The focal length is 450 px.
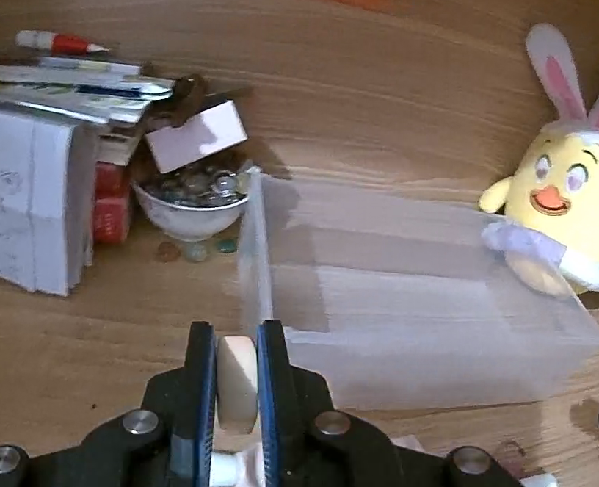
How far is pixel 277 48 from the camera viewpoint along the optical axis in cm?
37.6

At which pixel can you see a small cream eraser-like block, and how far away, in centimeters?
[237,386], 10.7 centimeters

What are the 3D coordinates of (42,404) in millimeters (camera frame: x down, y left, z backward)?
(97, 147, -222)

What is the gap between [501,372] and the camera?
272 millimetres

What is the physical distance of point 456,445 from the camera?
0.27m

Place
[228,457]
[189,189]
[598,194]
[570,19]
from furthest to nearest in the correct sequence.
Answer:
[570,19], [598,194], [189,189], [228,457]

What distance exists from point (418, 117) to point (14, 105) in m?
0.37

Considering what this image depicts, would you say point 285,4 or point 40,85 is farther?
point 285,4

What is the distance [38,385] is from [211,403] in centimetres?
20.5

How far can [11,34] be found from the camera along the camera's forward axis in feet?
1.01

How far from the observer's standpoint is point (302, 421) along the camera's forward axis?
0.08m

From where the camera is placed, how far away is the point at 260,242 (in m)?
0.27

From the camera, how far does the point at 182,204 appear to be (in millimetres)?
334

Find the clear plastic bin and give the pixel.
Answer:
[415,305]

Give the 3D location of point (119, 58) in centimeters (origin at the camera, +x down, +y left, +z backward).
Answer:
(-16.3, 15.5, -34.8)

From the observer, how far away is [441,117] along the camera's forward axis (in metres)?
0.44

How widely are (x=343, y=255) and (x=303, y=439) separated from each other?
323 millimetres

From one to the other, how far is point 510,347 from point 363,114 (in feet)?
0.87

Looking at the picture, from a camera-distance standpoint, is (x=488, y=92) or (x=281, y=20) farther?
(x=488, y=92)
